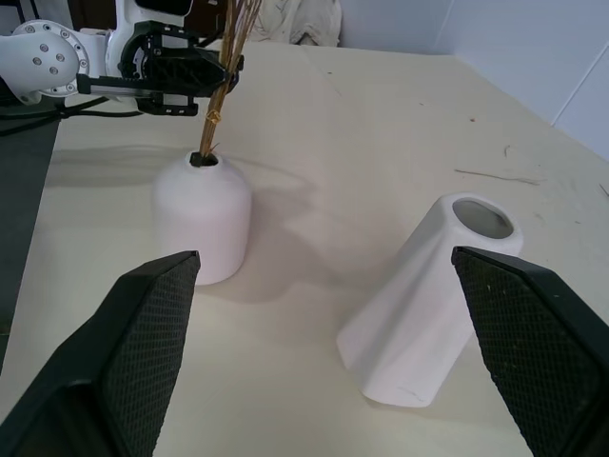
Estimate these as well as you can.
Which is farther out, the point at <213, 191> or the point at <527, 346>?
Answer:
the point at <213, 191>
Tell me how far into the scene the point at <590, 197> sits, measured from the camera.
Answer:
50.5 cm
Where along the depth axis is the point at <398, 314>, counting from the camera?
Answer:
22.3 cm
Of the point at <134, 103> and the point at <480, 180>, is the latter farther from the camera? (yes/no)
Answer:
yes
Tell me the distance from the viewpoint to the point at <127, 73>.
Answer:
27.6 cm
